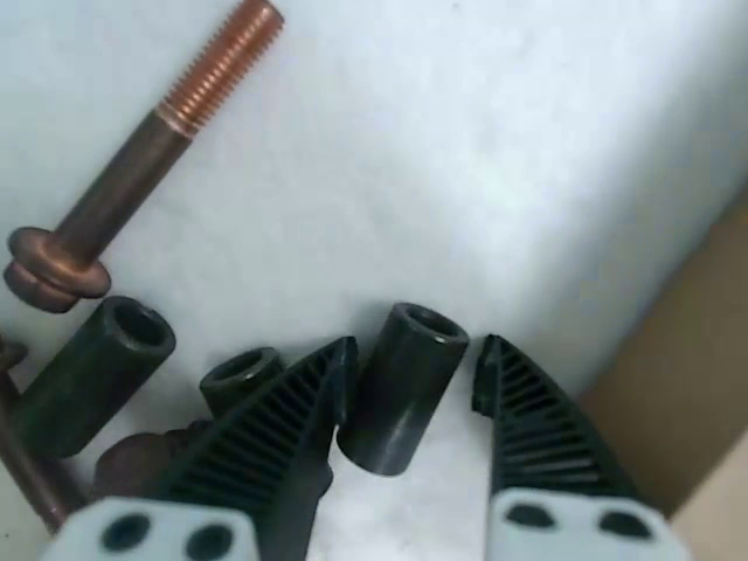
1. From this photo, how wide is the black sleeve near (402, 385)? Roughly is fine. Spell it out.
two centimetres
2. How far are the black sleeve near (402, 385) and the copper bolt near (139, 158) from each other? Roughly is fine. Spell it out.
seven centimetres
3. Please estimate the real-world length of the black sleeve near (402, 385), taking its longest visible dimension. Roughly is fine. Spell it out.
four centimetres
